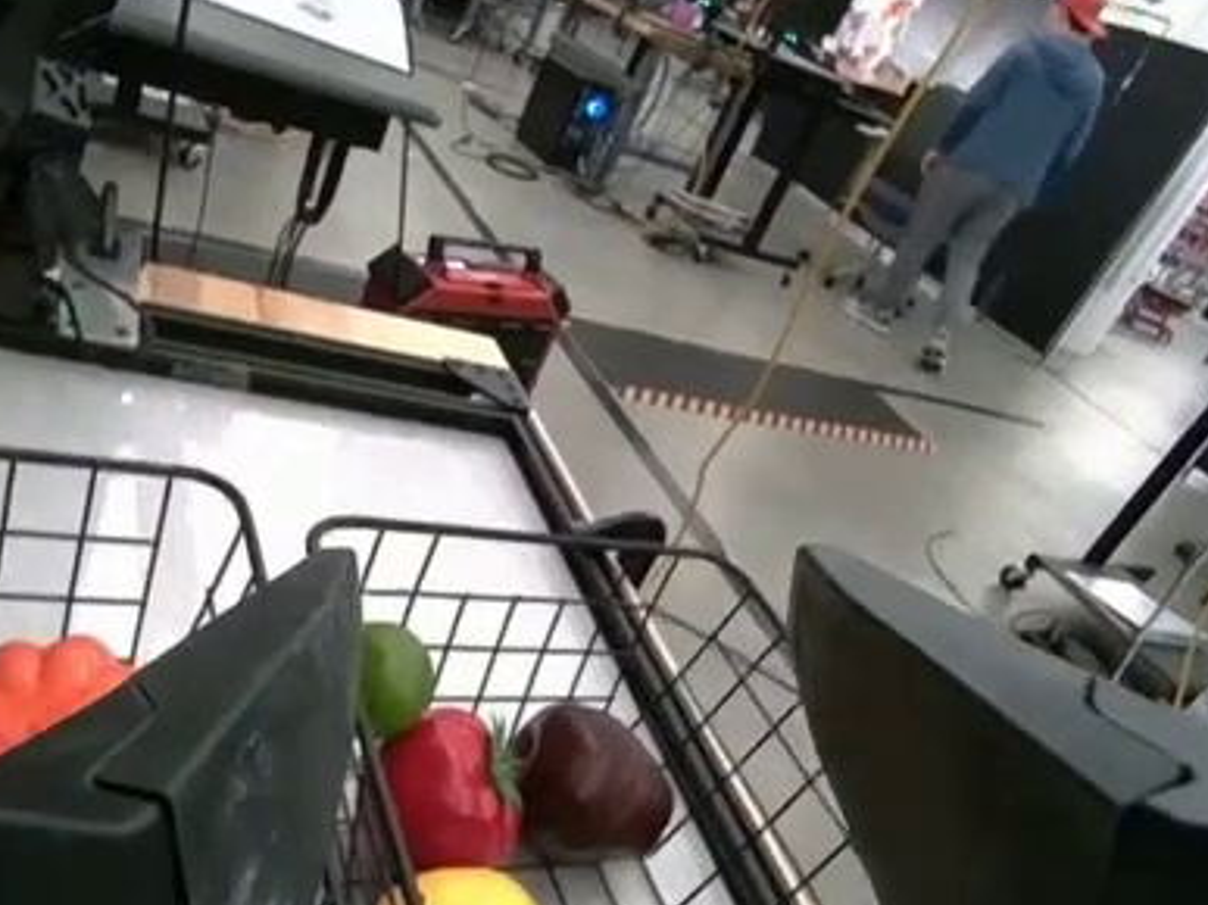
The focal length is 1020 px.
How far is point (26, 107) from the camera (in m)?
0.56
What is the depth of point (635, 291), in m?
4.48
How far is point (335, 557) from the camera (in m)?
0.10
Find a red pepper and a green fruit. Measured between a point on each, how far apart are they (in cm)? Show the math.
Red pepper: at (447, 763), depth ≈ 41.3 cm
Green fruit: at (397, 678), depth ≈ 43.2 cm
Gap across the image ≈ 3.7 cm
Depth gap = 43.2 − 41.3 = 1.9 cm
Straight-line distance = √(gap across the image² + depth gap²) = √(3.7² + 1.9²) = 4.2 cm
